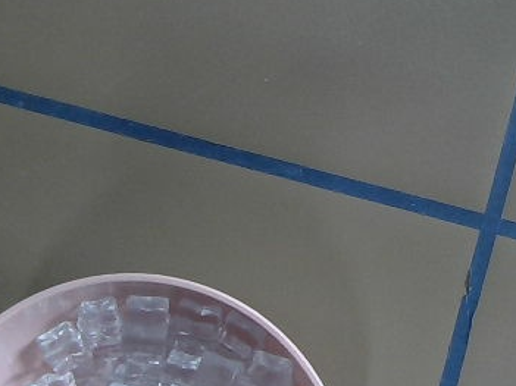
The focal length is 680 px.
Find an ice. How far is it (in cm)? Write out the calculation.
Location: (99, 316)
Edges: (78, 328), (121, 320)
Apparent span = √((121 − 78)² + (328 − 320)²) = 44 px
Real span ≈ 2.2 cm
Distance from the camera = focal length × real span / apparent span = 680 × 2.2 / 44 = 34.0 cm
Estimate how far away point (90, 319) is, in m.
0.348
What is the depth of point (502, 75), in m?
0.411
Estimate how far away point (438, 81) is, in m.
0.410
